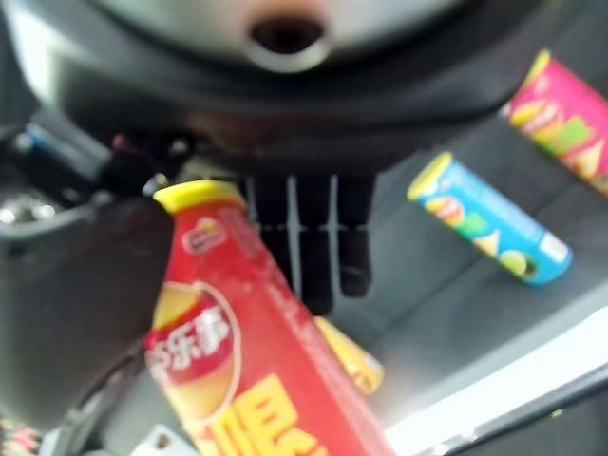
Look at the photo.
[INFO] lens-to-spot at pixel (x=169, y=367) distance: 0.08 metres
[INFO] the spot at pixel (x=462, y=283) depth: 0.45 metres
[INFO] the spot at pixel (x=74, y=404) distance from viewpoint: 0.06 metres
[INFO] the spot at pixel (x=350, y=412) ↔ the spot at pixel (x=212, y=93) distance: 0.09 metres
